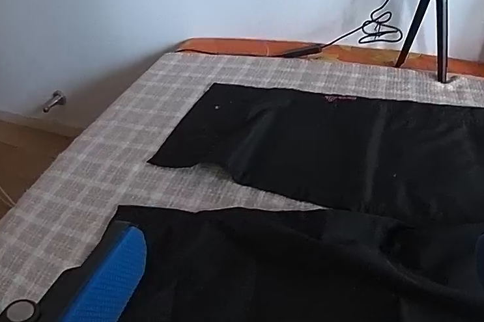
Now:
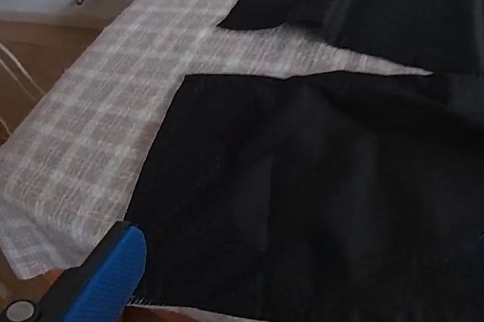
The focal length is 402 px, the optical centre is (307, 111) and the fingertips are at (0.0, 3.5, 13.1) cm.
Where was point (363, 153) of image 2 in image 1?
[246, 278]
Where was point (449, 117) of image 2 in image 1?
[321, 248]
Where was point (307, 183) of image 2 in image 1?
[201, 300]
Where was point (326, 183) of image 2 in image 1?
[215, 301]
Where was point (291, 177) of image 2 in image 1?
[189, 295]
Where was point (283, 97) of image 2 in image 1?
[189, 230]
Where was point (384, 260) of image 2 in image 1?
out of view
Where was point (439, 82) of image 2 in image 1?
[317, 219]
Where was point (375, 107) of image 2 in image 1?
[261, 239]
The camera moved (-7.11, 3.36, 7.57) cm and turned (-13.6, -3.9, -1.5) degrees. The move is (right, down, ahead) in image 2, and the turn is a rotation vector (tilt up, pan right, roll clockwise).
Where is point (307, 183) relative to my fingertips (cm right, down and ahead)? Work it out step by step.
In image 1: (201, 300)
Lens distortion: too large to triangulate
Depth ~ 26.5 cm
Right of the camera = (x - centre x) * depth / focal length = (307 - 307) * 26.5 / 402 = 0.0 cm
Down from the camera = (y - centre y) * depth / focal length = (183 - 111) * 26.5 / 402 = 4.7 cm
Offset = (right, down, depth) - fingertips = (0.0, 4.7, 26.5) - (0.0, 3.5, 13.1) = (0.0, 1.2, 13.4) cm
Between the fingers? no
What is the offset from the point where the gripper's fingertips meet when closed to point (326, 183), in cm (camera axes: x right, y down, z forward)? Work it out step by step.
In image 1: (215, 301)
Lens distortion: too large to triangulate
Depth ~ 26.4 cm
Right of the camera = (x - centre x) * depth / focal length = (326 - 307) * 26.4 / 402 = 1.2 cm
Down from the camera = (y - centre y) * depth / focal length = (183 - 111) * 26.4 / 402 = 4.7 cm
Offset = (right, down, depth) - fingertips = (1.2, 4.7, 26.4) - (0.0, 3.5, 13.1) = (1.2, 1.2, 13.3) cm
Between the fingers? no
